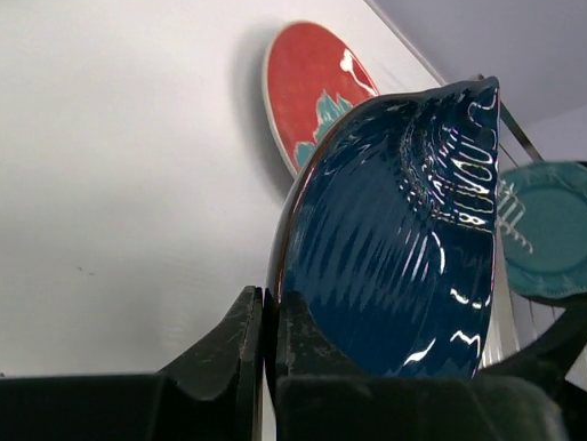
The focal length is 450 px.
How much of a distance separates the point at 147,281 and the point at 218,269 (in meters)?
0.056

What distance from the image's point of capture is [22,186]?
0.229 metres

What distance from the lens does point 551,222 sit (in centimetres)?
63.4

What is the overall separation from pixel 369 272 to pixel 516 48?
28.47 inches

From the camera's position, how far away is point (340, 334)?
0.168 meters

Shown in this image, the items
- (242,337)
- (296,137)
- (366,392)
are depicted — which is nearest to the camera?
(366,392)

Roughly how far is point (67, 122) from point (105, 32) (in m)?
0.075

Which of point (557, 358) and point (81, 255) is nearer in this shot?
point (81, 255)

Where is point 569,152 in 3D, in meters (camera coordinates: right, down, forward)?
(0.533, -0.131, 0.864)

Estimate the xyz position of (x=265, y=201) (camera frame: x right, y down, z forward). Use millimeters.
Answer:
(-23, -15, 366)

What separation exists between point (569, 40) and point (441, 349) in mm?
730

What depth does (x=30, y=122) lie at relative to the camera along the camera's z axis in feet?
0.790

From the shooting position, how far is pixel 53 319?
22.1 centimetres

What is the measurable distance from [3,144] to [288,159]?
0.195 meters

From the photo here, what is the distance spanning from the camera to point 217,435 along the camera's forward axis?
0.061 m

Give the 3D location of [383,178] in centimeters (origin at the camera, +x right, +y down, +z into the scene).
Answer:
(3.6, -1.6, 17.9)

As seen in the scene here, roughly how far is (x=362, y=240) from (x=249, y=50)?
11.19 inches

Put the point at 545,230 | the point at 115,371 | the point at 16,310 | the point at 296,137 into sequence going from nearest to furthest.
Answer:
the point at 16,310, the point at 115,371, the point at 296,137, the point at 545,230

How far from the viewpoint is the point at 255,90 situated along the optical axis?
1.292ft

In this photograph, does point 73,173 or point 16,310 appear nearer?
point 16,310

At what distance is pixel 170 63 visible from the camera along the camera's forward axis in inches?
12.93

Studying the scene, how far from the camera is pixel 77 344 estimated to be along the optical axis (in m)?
0.227

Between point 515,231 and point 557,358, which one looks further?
point 515,231
